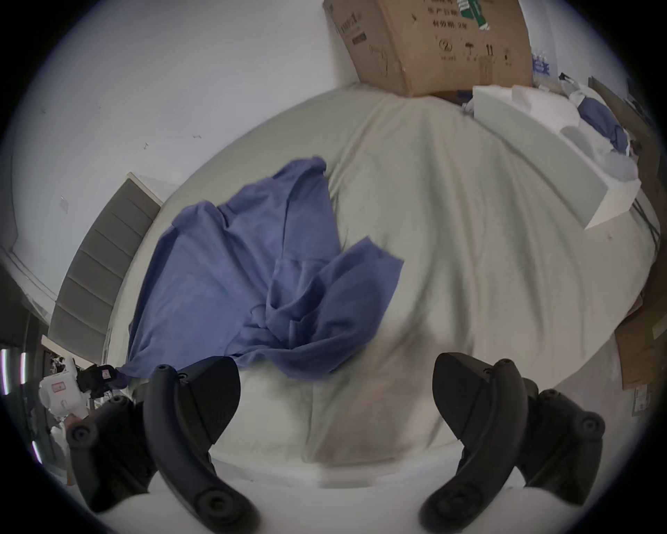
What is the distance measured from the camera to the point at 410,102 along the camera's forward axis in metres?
0.343

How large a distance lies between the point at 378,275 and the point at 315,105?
77.0 centimetres

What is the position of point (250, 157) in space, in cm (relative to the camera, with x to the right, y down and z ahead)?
(-24.1, -32.1, 48.9)

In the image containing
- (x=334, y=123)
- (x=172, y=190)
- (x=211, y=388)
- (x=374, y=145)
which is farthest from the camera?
(x=172, y=190)

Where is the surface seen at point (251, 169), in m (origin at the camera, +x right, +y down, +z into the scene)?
(-0.196, -0.234, 0.414)

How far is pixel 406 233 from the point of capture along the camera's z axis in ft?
0.560

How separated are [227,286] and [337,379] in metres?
0.161

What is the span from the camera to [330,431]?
11.3 cm

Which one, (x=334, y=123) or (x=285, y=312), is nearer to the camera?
(x=285, y=312)

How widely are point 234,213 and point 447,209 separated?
11.74 inches

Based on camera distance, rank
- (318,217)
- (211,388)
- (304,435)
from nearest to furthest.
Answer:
(211,388), (304,435), (318,217)

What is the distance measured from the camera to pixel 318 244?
0.634ft

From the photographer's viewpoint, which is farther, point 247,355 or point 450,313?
point 247,355

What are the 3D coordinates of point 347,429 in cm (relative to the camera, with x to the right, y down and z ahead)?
(1.1, 11.6, 11.1)

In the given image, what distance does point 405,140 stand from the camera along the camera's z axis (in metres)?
0.248

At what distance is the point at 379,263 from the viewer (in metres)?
0.164

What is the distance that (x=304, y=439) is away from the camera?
11.5cm

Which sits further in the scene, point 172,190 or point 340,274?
point 172,190

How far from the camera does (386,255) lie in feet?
0.545

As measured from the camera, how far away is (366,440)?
10.3 cm

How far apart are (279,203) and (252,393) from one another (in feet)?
0.740

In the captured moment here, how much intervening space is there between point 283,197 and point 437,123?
0.292 m

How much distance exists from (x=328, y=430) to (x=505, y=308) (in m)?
0.160
